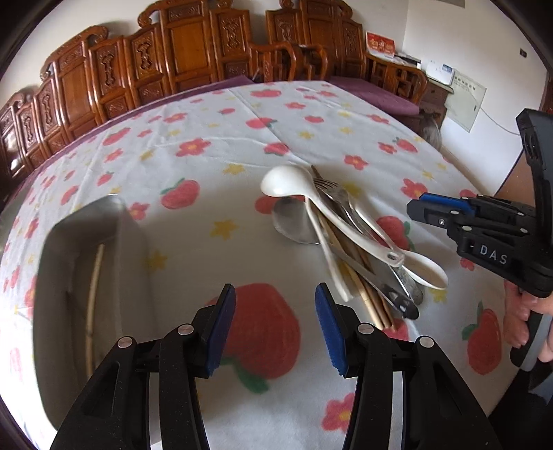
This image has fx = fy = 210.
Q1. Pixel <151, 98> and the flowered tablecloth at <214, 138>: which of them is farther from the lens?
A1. Pixel <151, 98>.

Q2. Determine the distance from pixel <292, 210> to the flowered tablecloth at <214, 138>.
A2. Around 20.2 centimeters.

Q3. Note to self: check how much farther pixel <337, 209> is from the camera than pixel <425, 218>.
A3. Around 5.1 centimeters.

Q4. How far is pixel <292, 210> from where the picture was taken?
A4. Around 19.4 centimeters.

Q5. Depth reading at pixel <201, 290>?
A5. Around 16.3 centimeters.

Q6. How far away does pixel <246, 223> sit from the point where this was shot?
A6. Around 20.3 centimeters.

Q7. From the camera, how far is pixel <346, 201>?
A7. Around 20.1 centimeters.

